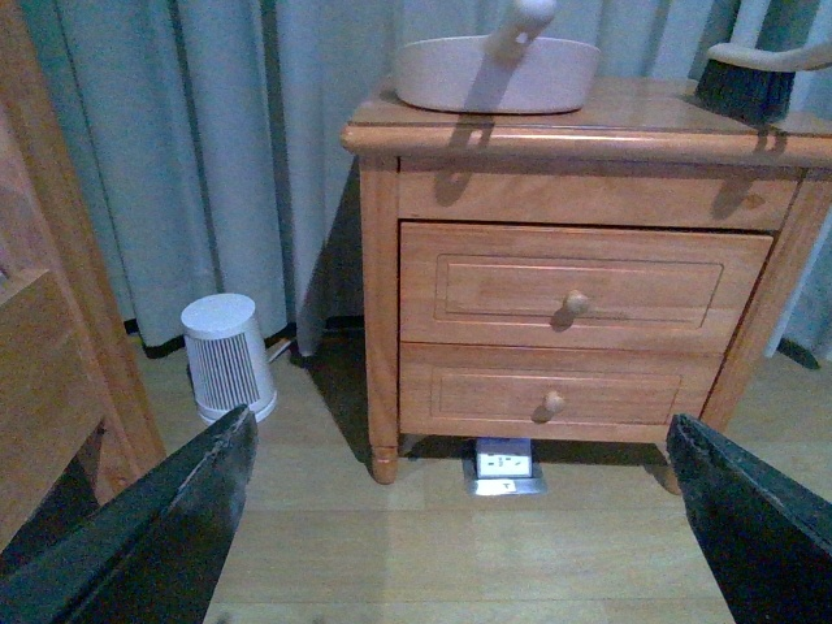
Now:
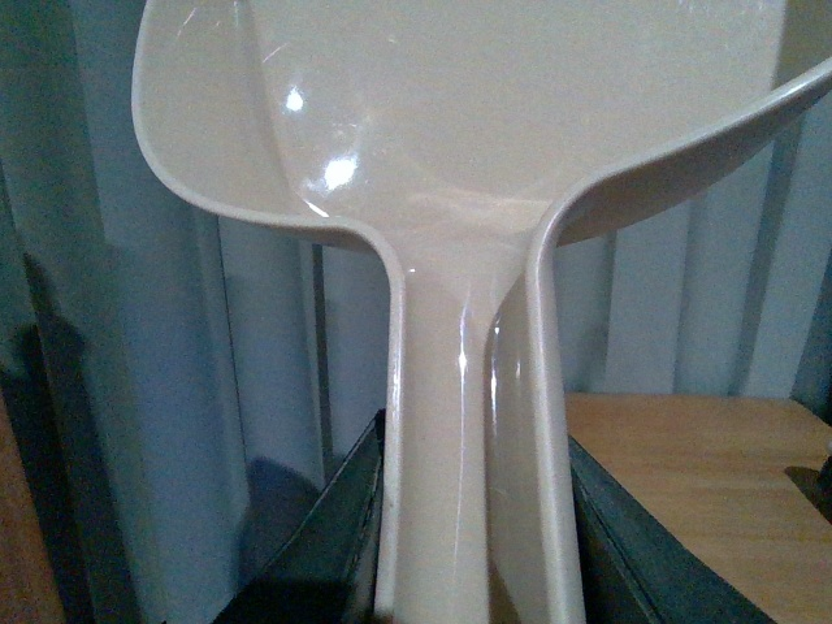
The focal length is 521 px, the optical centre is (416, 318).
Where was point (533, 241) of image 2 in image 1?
out of view
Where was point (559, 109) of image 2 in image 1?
out of view
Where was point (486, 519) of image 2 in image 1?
out of view
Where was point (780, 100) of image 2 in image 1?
moved
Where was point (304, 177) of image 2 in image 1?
out of view
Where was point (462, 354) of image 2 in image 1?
out of view
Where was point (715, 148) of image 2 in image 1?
moved
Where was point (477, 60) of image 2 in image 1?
out of view
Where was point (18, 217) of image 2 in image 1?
out of view
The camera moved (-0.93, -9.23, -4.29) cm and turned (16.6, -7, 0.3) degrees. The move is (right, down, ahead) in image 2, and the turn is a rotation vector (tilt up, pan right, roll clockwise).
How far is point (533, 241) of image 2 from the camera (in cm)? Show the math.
Match in image 1: out of view, so can't triangulate
Depth: about 8.6 cm
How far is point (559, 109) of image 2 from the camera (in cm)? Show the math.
Match in image 1: out of view, so can't triangulate
Depth: about 16.3 cm
